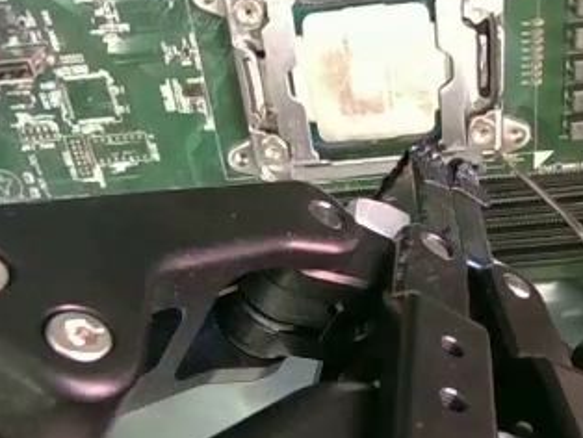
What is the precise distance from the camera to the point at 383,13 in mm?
218

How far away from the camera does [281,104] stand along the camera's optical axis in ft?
0.780

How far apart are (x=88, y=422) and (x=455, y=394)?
3.9 centimetres

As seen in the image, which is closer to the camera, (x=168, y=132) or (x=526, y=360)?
(x=526, y=360)

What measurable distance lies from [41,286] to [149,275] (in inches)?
0.47

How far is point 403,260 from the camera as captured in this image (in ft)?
0.370

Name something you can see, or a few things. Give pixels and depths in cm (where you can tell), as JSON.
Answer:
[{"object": "green motherboard", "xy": [30, 112], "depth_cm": 25.5}, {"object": "cpu cover", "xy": [253, 43], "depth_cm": 23.2}, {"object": "thin wire lever", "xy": [554, 205]}]

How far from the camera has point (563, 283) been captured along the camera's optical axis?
0.272m

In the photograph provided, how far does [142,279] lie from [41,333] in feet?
0.047

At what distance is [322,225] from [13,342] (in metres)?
0.051

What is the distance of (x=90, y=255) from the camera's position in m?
0.082

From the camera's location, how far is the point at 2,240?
79 millimetres

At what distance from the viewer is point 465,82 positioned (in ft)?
0.747

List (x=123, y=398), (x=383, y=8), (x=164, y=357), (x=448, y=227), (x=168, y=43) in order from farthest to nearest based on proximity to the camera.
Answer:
(x=168, y=43) > (x=383, y=8) > (x=448, y=227) > (x=164, y=357) > (x=123, y=398)

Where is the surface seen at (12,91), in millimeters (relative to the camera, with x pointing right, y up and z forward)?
(-90, 41, 251)

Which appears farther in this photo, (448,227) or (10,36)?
(10,36)

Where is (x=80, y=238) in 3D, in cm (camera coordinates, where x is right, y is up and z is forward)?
(-2.3, -0.2, 8.4)

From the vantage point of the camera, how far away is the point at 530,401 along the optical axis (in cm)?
9.4
